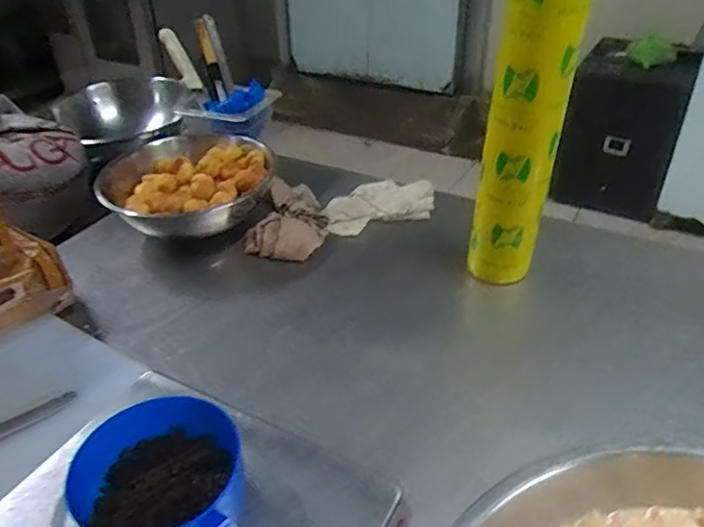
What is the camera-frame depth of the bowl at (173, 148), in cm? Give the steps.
Edges: (92, 186), (269, 185)
True size across the line of sight ≈ 30.4 cm
Size in the image = √((269 - 92)² + (186 - 185)²) = 177 px
Focal length ≈ 580 px
Distance from the camera = focal length × true size / size in the image = 580 × 30.4 / 177 = 99.6 cm
